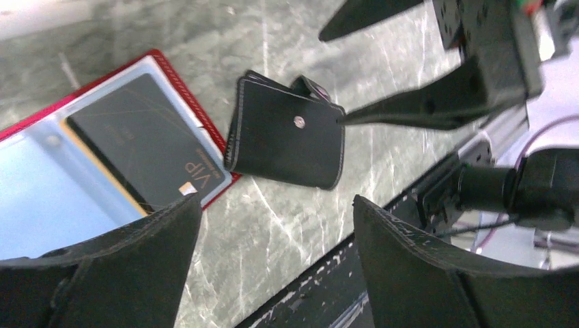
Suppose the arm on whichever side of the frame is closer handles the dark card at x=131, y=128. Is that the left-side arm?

yes

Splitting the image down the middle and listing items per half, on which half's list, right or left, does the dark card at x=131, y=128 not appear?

right

